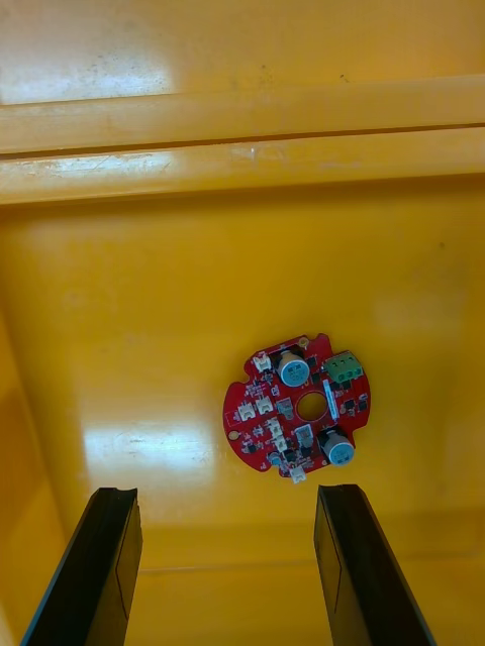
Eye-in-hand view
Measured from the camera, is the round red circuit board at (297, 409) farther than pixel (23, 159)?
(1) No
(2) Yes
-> 2
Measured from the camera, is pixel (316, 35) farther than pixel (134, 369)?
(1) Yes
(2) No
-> 2
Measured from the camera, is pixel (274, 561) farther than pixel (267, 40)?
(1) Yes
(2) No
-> 1
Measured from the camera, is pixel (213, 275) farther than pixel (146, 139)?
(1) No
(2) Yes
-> 2
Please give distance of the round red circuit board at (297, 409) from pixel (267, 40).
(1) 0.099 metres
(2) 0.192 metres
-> 2
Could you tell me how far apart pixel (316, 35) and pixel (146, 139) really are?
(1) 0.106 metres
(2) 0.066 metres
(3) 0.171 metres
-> 1
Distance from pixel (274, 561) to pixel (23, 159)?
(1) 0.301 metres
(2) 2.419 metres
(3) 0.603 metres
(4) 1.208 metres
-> 1
